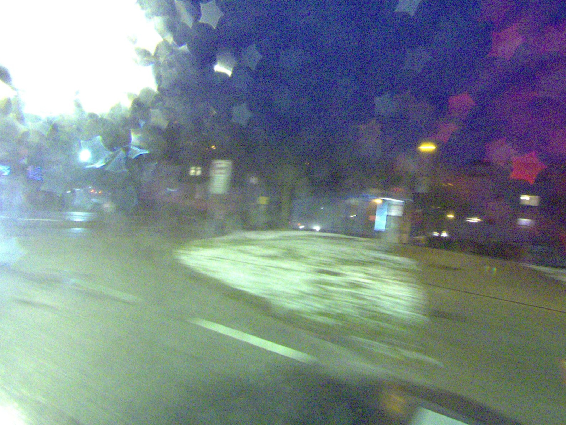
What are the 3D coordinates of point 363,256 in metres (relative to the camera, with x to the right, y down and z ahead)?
(3.06, 1.62, 13.45)

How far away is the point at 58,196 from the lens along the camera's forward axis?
36.3 m

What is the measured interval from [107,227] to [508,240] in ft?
145

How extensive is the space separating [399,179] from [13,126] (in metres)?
65.9

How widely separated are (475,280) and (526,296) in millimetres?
1725

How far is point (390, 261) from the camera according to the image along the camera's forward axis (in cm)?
1288

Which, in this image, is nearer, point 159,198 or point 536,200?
point 536,200

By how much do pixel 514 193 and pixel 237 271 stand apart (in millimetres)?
45380

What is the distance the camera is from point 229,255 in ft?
39.3

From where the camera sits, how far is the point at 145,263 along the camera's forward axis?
10108 millimetres

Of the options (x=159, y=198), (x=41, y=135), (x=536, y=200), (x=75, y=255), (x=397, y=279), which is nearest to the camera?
(x=397, y=279)

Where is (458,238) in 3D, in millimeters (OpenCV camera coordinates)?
(22391, 3189, 45086)

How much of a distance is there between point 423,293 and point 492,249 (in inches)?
1430

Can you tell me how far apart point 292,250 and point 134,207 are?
47.2 metres

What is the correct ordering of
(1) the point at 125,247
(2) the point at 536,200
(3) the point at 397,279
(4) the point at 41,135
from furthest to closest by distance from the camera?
1. (2) the point at 536,200
2. (4) the point at 41,135
3. (1) the point at 125,247
4. (3) the point at 397,279

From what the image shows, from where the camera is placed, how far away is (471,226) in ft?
147

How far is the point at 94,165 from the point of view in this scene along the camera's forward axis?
61494 mm

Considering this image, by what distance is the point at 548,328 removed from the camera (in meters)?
6.28

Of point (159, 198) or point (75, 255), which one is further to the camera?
point (159, 198)

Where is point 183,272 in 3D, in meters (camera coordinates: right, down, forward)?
(-2.50, 1.44, 8.68)

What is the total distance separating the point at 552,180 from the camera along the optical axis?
42108 mm

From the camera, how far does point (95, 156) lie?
209 ft

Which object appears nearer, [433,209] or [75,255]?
[75,255]
